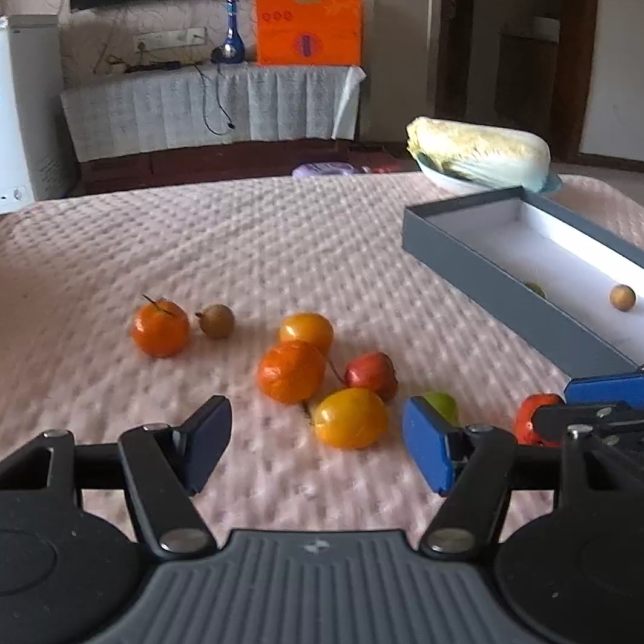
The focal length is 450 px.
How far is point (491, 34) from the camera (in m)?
2.943
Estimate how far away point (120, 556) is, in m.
0.053
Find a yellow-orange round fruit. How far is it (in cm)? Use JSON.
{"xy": [351, 417], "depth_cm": 22.4}
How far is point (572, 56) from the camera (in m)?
2.124
